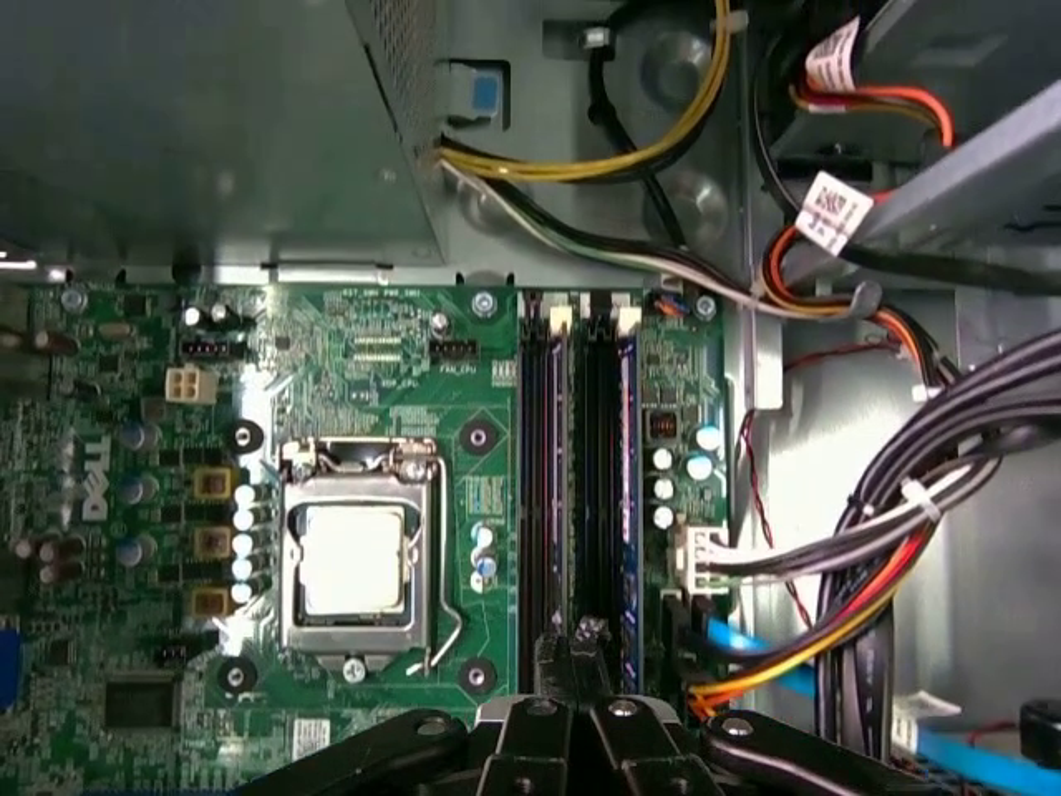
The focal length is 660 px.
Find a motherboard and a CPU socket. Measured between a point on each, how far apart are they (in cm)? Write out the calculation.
Motherboard: pixel (307, 513), depth: about 20.4 cm
CPU socket: pixel (358, 493), depth: about 20.4 cm
Difference in the image plane: about 1.7 cm
Depth difference = 20.4 - 20.4 = 0.0 cm
Total distance = sqrt(difference in the image plane^2 + depth difference^2) = sqrt(1.7^2 + 0.0^2) = 1.7 cm
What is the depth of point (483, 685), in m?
0.206
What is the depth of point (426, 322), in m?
0.214
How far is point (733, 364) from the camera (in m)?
0.225
